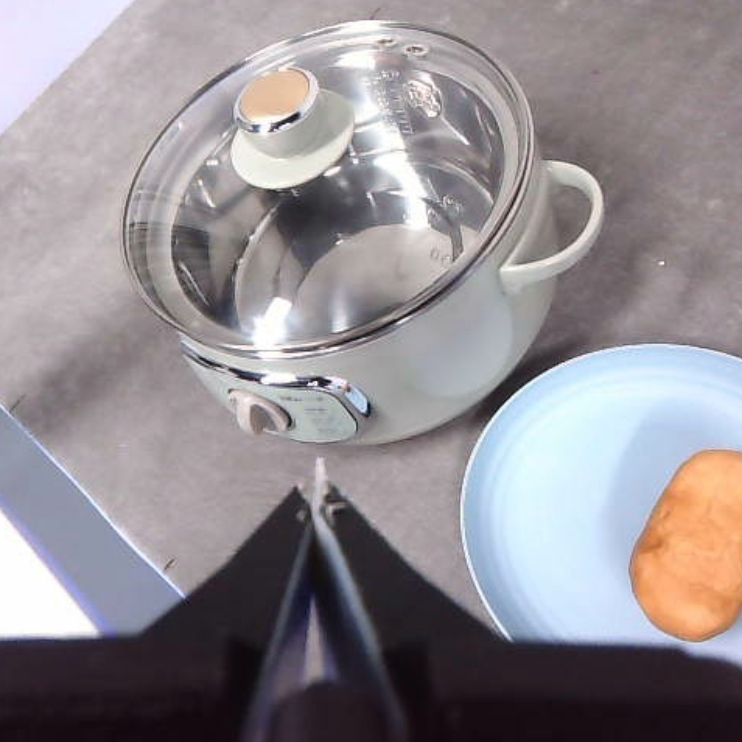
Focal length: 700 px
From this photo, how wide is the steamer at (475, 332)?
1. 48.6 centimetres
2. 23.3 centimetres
2. 23.3 centimetres
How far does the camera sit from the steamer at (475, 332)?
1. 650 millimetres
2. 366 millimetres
2. 366 millimetres
